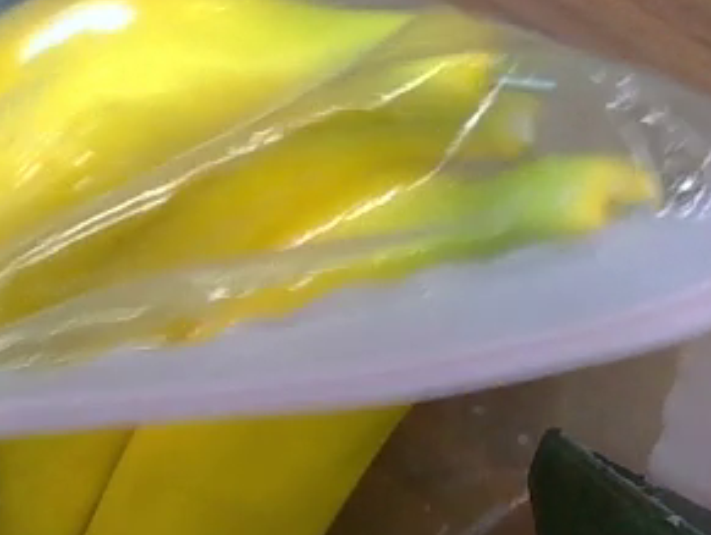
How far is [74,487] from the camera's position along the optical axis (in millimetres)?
140

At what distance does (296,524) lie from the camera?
0.146 meters

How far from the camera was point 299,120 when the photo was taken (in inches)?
5.03

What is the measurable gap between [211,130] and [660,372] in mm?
94

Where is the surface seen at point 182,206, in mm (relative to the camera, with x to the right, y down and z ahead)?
(-23, -8, 125)

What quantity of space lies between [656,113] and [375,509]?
0.088 m

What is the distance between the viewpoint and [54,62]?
132 millimetres

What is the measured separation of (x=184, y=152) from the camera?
127 mm

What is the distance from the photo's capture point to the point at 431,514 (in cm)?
17.7

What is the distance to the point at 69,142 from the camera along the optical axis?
0.126 m

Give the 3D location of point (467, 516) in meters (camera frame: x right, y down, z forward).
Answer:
(0.020, 0.046, 0.176)

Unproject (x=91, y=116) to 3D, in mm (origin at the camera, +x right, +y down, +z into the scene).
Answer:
(-35, -20, 128)

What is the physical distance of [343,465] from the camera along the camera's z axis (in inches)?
5.79

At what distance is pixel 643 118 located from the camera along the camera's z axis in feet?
0.582
